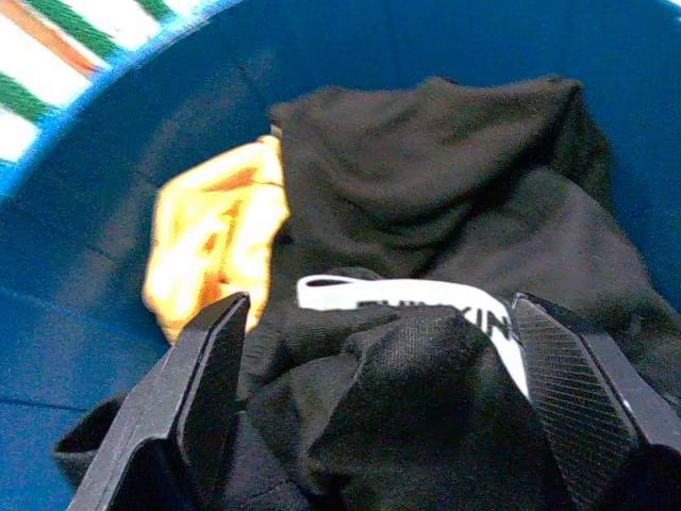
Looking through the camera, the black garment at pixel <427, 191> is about 0.184 m away.
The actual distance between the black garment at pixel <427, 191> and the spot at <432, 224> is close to 0.015 m.
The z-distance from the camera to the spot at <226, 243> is 0.250 m.
